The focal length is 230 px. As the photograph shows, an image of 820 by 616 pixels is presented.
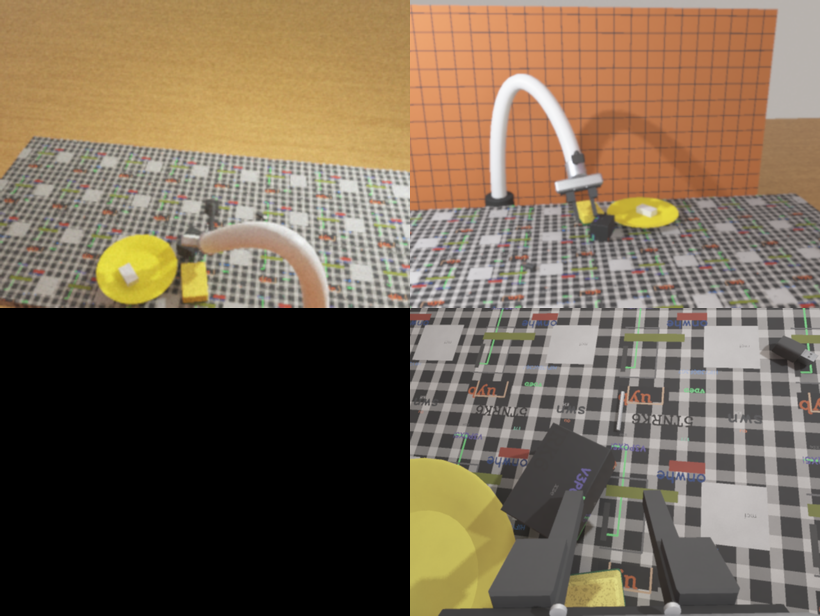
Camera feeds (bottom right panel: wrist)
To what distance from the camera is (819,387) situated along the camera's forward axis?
0.655ft

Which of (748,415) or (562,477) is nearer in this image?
(562,477)

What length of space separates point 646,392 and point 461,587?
23.0 centimetres

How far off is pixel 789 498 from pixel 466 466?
0.282m

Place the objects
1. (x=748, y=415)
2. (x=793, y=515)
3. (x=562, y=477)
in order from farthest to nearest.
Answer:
(x=748, y=415)
(x=793, y=515)
(x=562, y=477)

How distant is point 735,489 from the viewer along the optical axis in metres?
0.185

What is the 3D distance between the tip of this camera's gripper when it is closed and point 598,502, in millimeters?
52

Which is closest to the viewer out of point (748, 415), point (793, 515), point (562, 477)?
point (562, 477)

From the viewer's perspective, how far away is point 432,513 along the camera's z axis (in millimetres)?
203

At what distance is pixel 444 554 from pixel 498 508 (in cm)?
6.7

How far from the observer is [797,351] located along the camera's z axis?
7.83 inches

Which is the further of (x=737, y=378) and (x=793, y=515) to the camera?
(x=737, y=378)

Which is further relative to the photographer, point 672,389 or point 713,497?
point 672,389

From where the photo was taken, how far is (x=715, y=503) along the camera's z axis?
184 millimetres

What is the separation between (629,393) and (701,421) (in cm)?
7.1

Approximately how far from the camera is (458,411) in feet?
0.764

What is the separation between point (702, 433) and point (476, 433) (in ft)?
0.706

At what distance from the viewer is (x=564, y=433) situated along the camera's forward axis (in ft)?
0.537

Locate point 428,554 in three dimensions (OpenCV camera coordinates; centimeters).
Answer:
(-15.9, 7.9, 19.4)

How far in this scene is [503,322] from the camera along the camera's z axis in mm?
257

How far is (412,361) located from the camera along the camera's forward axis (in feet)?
0.842

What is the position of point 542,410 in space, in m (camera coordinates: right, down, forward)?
(-0.071, -0.051, 0.223)

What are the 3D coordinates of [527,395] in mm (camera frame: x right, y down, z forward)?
(-88, -68, 229)

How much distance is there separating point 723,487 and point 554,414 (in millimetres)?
166

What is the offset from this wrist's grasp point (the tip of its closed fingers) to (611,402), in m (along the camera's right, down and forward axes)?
(-0.002, -0.079, 0.072)

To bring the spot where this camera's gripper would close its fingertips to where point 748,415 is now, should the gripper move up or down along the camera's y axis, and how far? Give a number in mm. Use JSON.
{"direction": "up", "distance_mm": 63}

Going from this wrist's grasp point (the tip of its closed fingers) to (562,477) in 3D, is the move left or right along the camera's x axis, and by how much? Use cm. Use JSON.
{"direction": "left", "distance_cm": 3.5}
